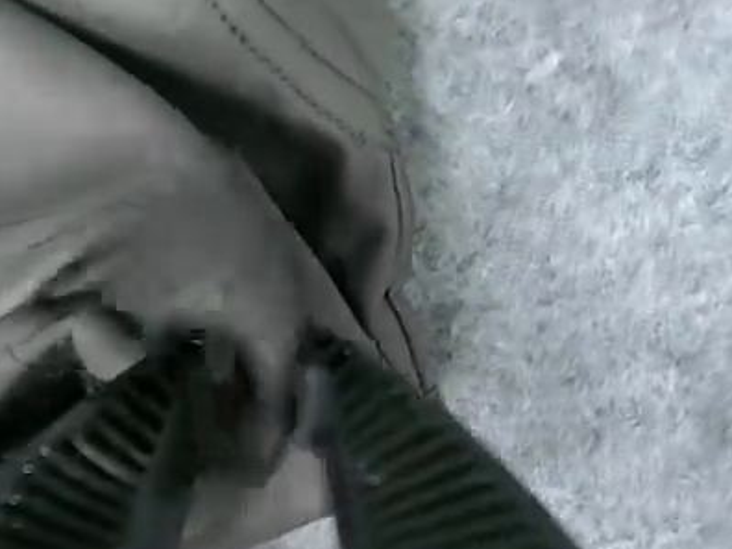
closest between the olive shirt near column 56, row 167 and the spot at column 647, row 440:
olive shirt near column 56, row 167
closest between the spot at column 196, row 100 and the spot at column 651, row 158:
spot at column 196, row 100
closest between the spot at column 561, row 30 and the spot at column 246, row 109:
spot at column 246, row 109
closest between the spot at column 714, row 444 and the spot at column 402, row 333:
spot at column 402, row 333
est. distance the olive shirt near column 56, row 167 to the spot at column 651, row 158 (cm):
12.5
